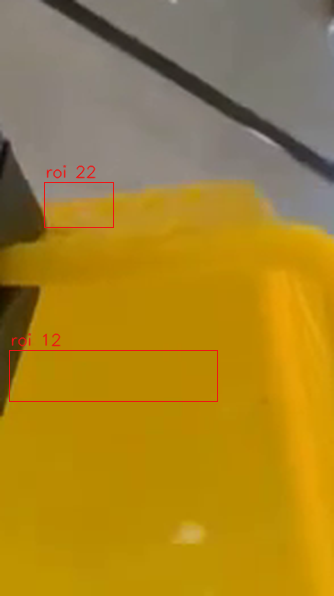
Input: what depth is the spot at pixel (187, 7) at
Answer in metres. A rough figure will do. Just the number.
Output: 1.9
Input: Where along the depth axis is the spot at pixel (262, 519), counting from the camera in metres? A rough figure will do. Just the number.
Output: 0.2
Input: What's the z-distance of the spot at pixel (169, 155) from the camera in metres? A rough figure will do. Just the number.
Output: 1.7
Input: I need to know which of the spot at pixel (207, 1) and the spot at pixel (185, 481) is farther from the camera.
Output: spot at pixel (207, 1)
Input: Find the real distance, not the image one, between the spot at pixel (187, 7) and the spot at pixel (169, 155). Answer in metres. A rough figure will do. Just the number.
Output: 0.5
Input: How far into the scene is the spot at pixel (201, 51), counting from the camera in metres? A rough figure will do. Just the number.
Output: 1.9
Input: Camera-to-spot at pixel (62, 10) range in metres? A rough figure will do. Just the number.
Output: 1.7
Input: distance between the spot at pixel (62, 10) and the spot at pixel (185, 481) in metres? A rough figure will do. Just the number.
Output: 1.7
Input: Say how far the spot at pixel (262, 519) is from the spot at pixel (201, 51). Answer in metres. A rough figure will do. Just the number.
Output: 1.9
